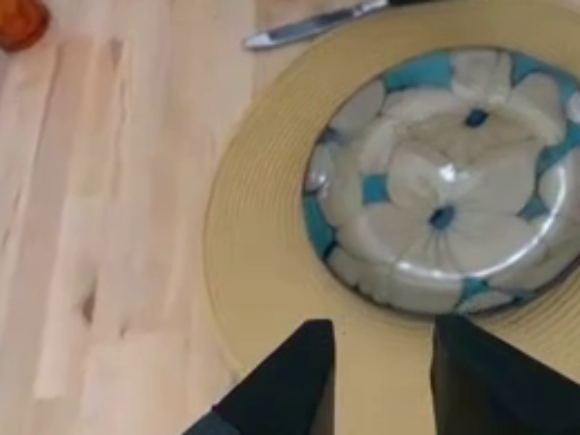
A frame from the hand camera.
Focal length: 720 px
(1) How far is the surface at (x=7, y=12) from me, looking through this camera?
[A] 1.241 meters
[B] 0.742 meters
Solution: B
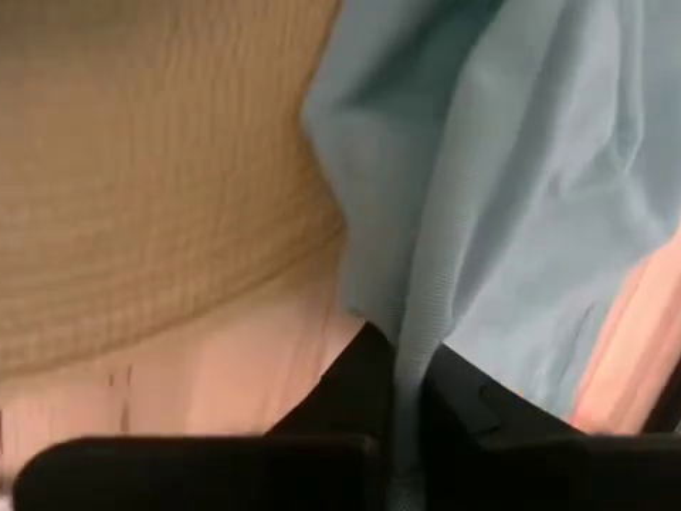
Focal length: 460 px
(2) How far is the surface at (x=348, y=107) from me, looking through this camera?
[A] 0.319 meters
[B] 0.201 meters
[C] 0.127 meters
Solution: C
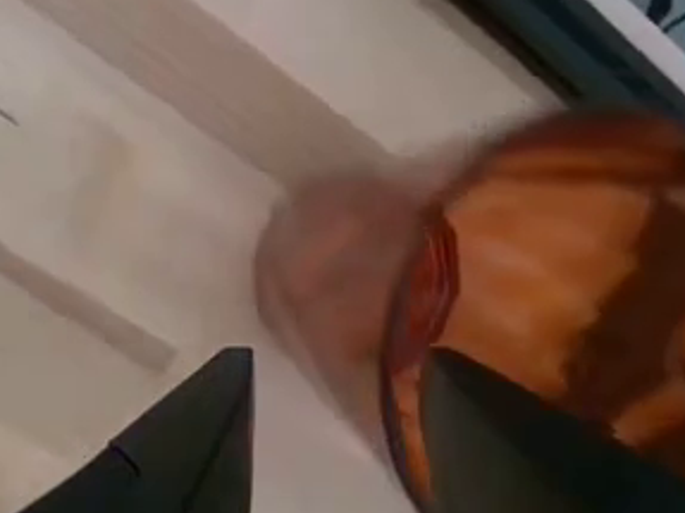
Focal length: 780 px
(3) How far is the surface at (x=94, y=41) from me, looking through this camera?
[A] 0.409 meters
[B] 0.055 meters
[C] 0.209 meters
[D] 0.107 meters
Solution: C
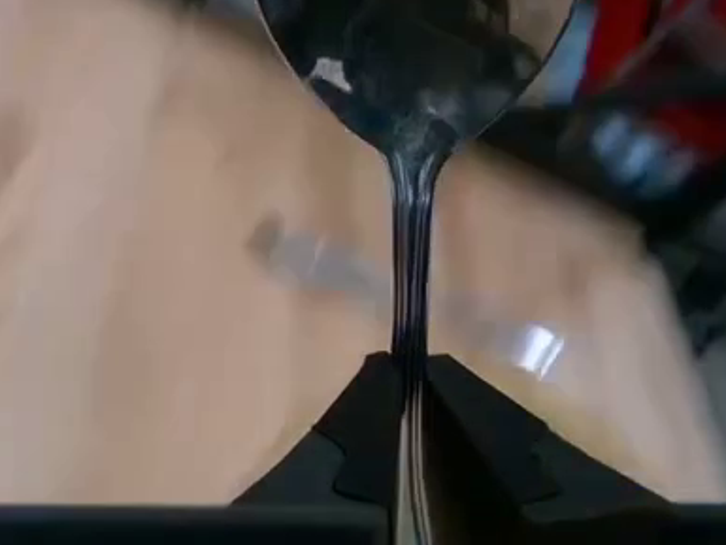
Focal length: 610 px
(4) How far is the surface at (x=123, y=493) from me, looking through this camera?
[A] 1.082 meters
[B] 0.638 meters
[C] 0.376 meters
[D] 0.222 meters
Solution: D
